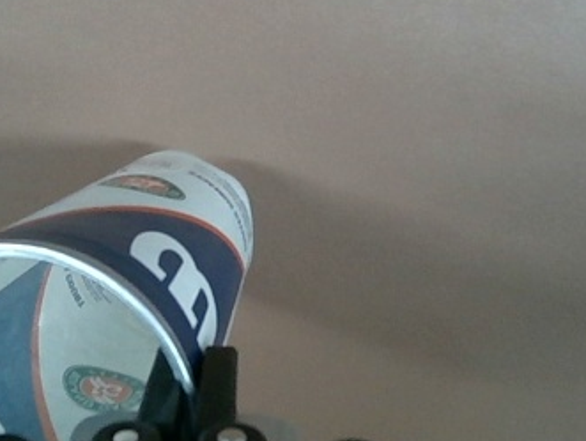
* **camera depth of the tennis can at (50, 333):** 20.1 centimeters.
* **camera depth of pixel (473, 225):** 39.5 centimeters.
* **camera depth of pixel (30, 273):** 20.1 centimeters.
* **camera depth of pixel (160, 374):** 14.9 centimeters.
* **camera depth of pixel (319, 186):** 38.0 centimeters.
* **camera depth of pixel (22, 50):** 34.2 centimeters.
